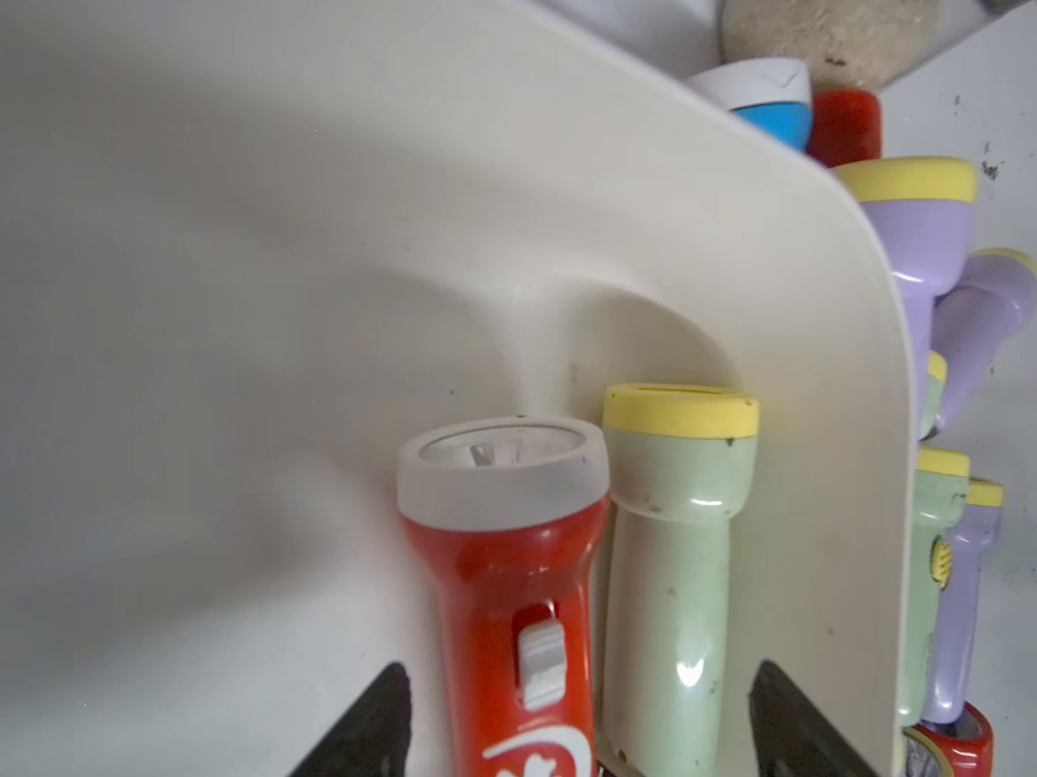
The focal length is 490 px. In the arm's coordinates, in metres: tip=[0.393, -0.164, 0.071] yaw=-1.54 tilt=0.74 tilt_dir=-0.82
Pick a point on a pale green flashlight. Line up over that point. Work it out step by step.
Pale green flashlight: at (675, 584)
Spot straight below the gripper: (548, 657)
Offset right in the picture ≈ 0.046 m
Offset up in the picture ≈ 0.003 m
Picture right, in the arm's axes = (cos(yaw), sin(yaw)) = (cos(-1.54), sin(-1.54)) = (0.031, -1.000)
Picture up, in the arm's axes = (-sin(yaw), cos(yaw)) = (1.000, 0.031)
Move = offset right × picture right + offset up × picture up = 0.046 × (0.031, -1.000) + 0.003 × (1.000, 0.031) = (0.004, -0.046) m
Goal = tip + move = (0.393, -0.164) + (0.004, -0.046) = (0.397, -0.210) m
Distance to move = √(0.004² + (-0.046)²) = 0.046 m
Lined up to begin with (within 0.02 m)? 0.046 ≥ 0.02, so no
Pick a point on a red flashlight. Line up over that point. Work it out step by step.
Red flashlight: at (510, 584)
Spot straight below the gripper: (548, 657)
Offset right in the picture ≈ -0.010 m
Offset up in the picture ≈ 0.016 m
Picture right, in the arm's axes = (cos(yaw), sin(yaw)) = (cos(-1.54), sin(-1.54)) = (0.031, -1.000)
Picture up, in the arm's axes = (-sin(yaw), cos(yaw)) = (1.000, 0.031)
Move = offset right × picture right + offset up × picture up = -0.010 × (0.031, -1.000) + 0.016 × (1.000, 0.031) = (0.016, 0.010) m
Goal = tip + move = (0.393, -0.164) + (0.016, 0.010) = (0.409, -0.154) m
Distance to move = √(0.016² + 0.010²) = 0.019 m
Lined up to begin with (within 0.02 m)? 0.019 < 0.02, so yes
